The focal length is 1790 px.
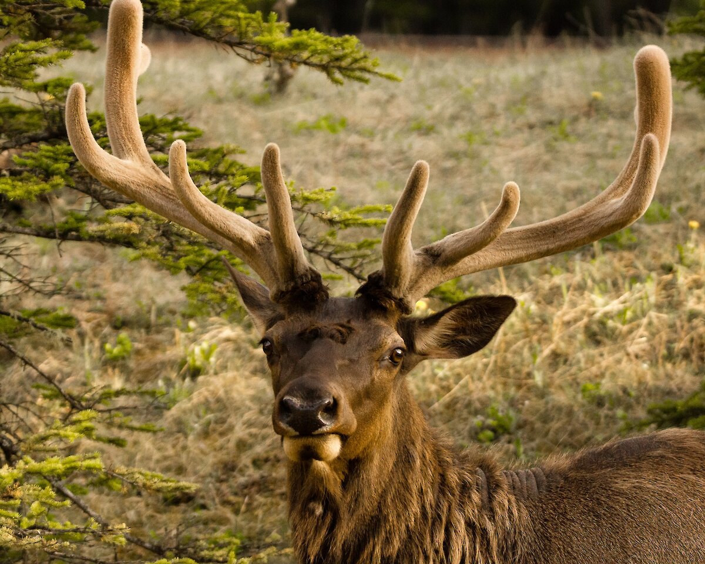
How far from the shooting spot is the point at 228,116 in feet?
84.0

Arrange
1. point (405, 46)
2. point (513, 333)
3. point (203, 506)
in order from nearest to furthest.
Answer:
point (203, 506), point (513, 333), point (405, 46)

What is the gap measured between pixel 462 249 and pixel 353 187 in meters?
13.3

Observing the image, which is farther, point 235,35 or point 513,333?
point 513,333

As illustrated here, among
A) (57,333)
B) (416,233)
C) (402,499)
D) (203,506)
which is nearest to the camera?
(402,499)

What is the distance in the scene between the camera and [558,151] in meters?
23.2

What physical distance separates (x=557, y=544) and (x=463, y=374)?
263 inches

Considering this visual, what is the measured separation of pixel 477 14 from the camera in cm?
6378

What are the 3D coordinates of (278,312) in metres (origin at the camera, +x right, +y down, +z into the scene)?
(-0.37, 0.15, 8.98)

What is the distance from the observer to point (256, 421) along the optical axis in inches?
571

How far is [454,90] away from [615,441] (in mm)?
19164

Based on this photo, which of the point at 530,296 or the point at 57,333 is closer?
the point at 57,333

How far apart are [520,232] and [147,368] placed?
729 cm

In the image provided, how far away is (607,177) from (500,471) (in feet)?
39.9

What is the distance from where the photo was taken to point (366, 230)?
19.8m

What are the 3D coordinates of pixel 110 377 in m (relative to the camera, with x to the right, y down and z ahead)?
(-2.07, 0.81, 15.26)

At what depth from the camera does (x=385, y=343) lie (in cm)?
799

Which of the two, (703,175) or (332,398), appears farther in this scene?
(703,175)

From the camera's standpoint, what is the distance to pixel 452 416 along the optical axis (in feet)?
46.6

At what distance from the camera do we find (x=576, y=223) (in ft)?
29.1

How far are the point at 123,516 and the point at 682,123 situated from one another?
1242cm

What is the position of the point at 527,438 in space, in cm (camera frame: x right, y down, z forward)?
(132, 118, 1350)

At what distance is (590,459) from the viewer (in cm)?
916
